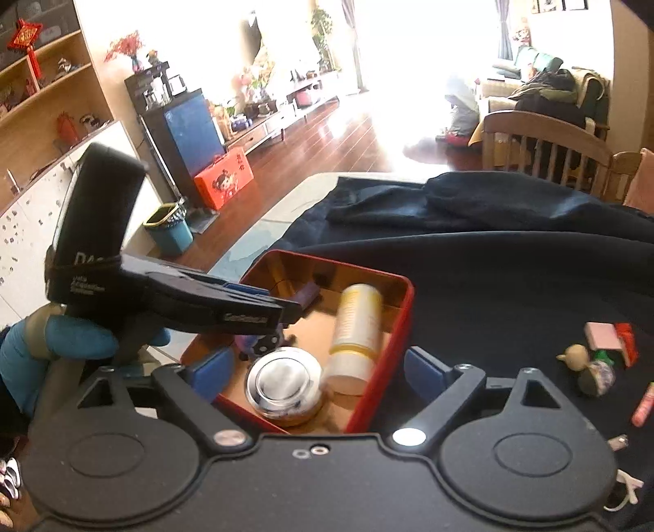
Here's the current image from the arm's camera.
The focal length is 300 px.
i need the depth for the tin at x=380, y=352
a) 0.26m
b) 0.15m
a)

How far into the scene is the surface at x=467, y=163, counting from the camera?
a) 1.18m
b) 1.97m
b)

Looking at this photo, what's the depth of the surface at x=317, y=70?
a) 5.97m
b) 3.32m
b)

Need depth of the surface at x=504, y=87 from the camera.
a) 6.21m
b) 0.83m
c) 1.63m
d) 3.18m
c)

